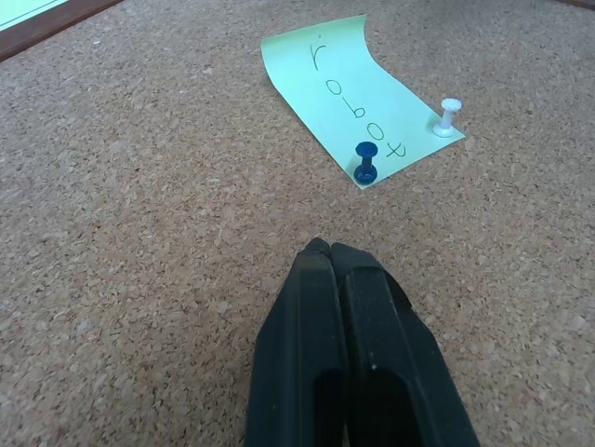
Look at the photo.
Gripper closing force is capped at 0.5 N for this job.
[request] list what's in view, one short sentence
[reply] A pale green paper note held by a dark blue and a white pushpin on a brown-framed corkboard, with black gripper fingers in front.
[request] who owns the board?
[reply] Can't tell from the photo.
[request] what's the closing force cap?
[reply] 0.5 N
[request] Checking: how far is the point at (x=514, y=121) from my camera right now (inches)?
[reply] 5.7
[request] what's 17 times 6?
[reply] 102
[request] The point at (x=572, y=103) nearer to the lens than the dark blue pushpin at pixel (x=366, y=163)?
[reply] No
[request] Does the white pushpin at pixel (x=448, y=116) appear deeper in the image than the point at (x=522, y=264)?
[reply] Yes
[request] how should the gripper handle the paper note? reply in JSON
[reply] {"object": "paper note", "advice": ["remove whatever is fastening it first", "pinch a raised edge lightly", "lift slowly so it doesn't tear"]}
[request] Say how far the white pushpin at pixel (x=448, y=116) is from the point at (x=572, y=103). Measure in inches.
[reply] 2.5
